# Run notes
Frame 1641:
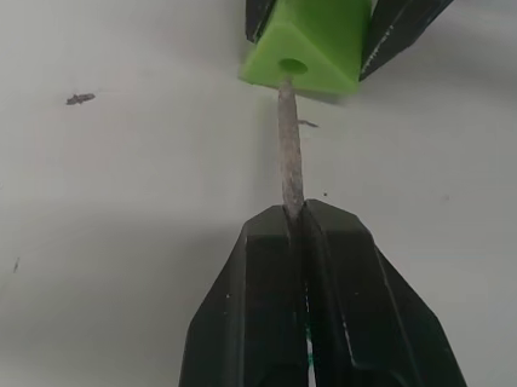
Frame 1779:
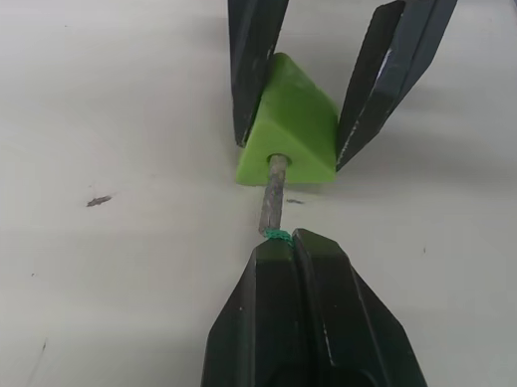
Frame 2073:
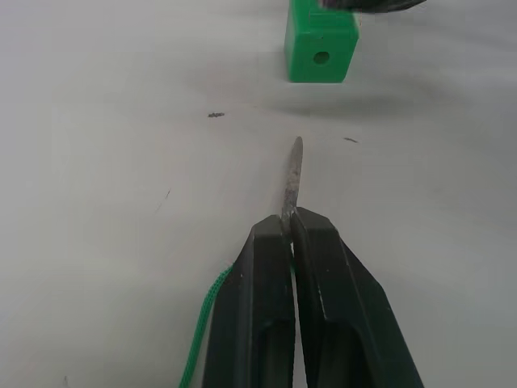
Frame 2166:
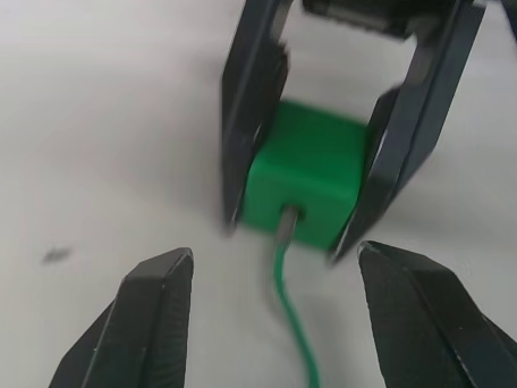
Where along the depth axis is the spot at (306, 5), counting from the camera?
14.2 cm
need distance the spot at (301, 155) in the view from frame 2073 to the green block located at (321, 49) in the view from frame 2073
5.4 cm
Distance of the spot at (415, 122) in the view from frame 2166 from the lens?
11.7 cm
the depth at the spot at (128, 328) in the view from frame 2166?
6.3 cm
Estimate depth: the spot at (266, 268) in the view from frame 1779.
7.4 cm
